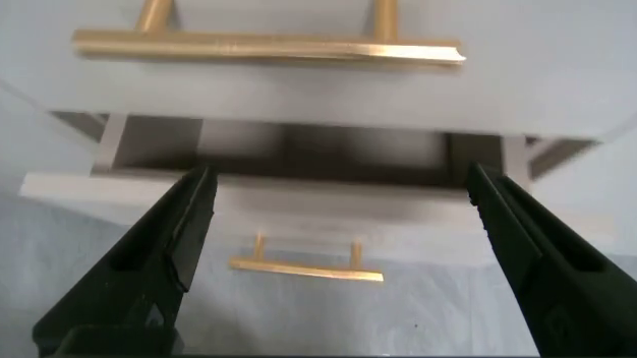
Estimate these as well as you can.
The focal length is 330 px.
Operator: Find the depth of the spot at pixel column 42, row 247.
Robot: Somewhere near 751mm.
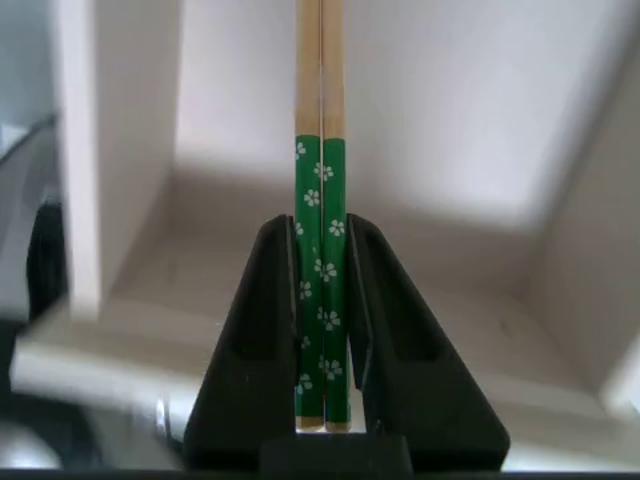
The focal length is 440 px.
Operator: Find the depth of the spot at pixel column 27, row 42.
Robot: Somewhere near 623mm.
